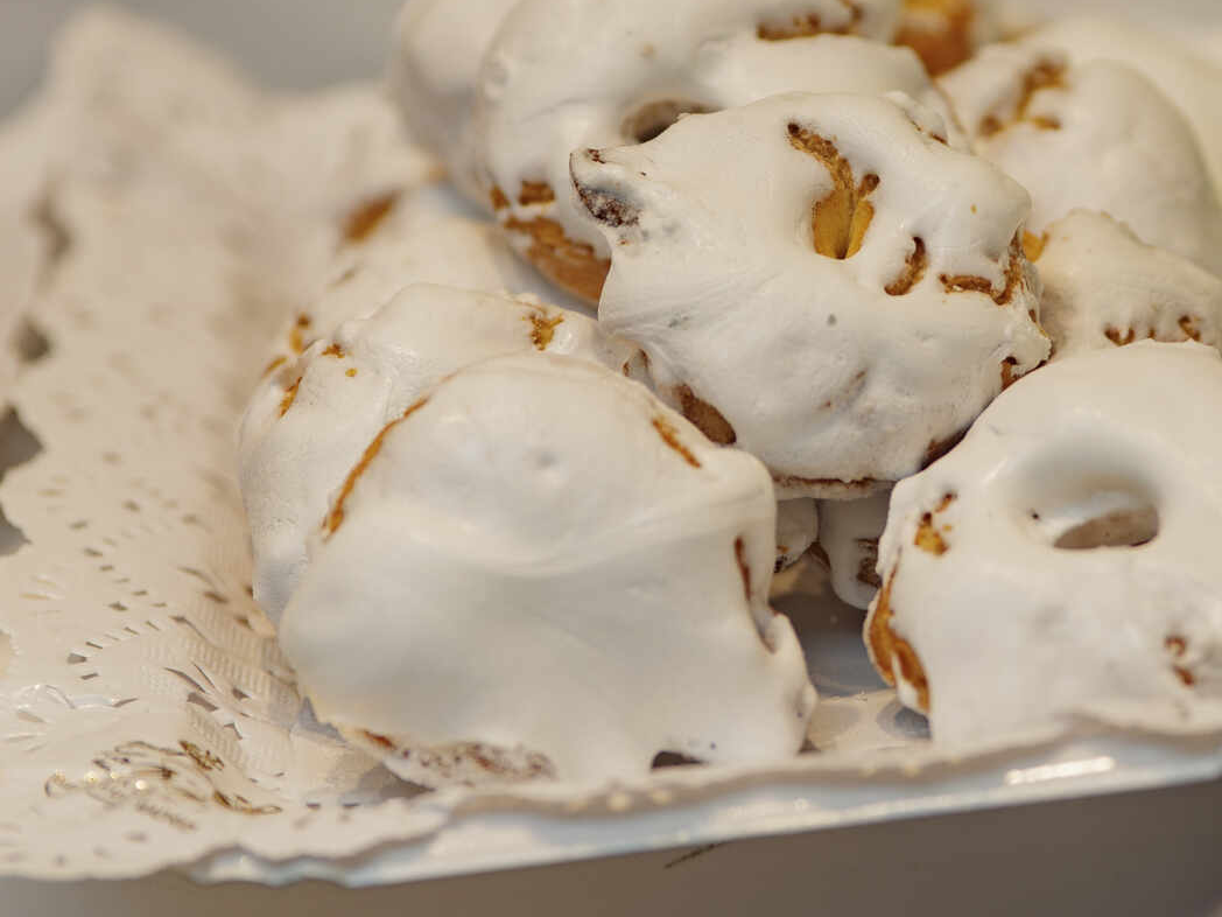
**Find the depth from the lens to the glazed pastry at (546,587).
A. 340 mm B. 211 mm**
A

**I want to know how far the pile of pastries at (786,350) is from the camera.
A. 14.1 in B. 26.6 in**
A

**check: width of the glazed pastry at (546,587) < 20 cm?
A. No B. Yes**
B

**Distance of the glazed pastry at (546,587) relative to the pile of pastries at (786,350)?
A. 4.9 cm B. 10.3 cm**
A

